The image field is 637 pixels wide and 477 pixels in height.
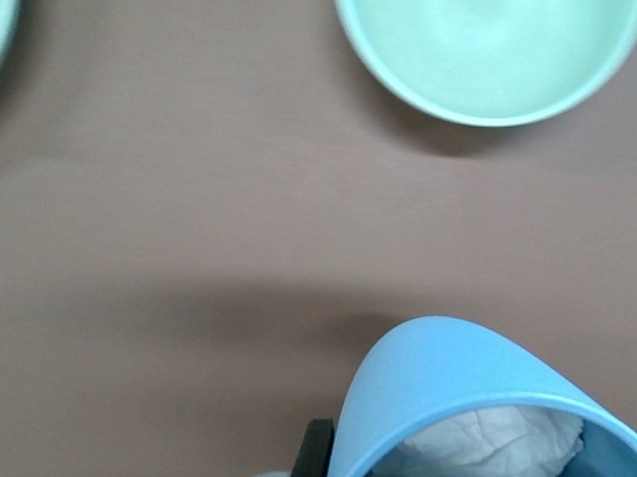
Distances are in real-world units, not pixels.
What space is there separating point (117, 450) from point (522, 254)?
240 mm

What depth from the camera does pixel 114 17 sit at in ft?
0.923

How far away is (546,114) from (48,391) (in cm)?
28.2

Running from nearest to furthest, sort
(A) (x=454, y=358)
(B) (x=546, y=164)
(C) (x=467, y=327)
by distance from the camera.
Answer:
(A) (x=454, y=358), (C) (x=467, y=327), (B) (x=546, y=164)

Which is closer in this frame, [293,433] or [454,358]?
[454,358]

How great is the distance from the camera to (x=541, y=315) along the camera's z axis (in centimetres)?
28.1

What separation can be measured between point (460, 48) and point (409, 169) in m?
0.066

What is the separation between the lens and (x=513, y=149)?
27.8 cm

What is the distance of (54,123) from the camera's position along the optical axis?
284mm

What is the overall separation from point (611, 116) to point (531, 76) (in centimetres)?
5.9

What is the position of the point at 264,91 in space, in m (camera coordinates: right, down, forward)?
(-0.027, -0.076, 0.281)

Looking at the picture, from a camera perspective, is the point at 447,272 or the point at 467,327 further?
the point at 447,272

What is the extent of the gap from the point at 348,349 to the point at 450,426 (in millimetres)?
129

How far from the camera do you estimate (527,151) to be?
27.7cm

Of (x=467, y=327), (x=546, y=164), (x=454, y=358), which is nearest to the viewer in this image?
(x=454, y=358)

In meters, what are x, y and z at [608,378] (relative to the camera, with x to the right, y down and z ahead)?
(0.162, 0.078, 0.281)

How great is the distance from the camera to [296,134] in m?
0.281

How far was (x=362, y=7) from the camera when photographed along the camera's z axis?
24.9 cm

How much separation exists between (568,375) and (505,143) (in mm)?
133

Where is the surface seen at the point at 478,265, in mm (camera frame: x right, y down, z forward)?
(86, 15, 281)

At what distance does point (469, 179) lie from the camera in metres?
0.279

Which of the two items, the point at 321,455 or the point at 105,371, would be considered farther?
the point at 105,371

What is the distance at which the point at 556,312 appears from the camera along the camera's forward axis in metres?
0.280
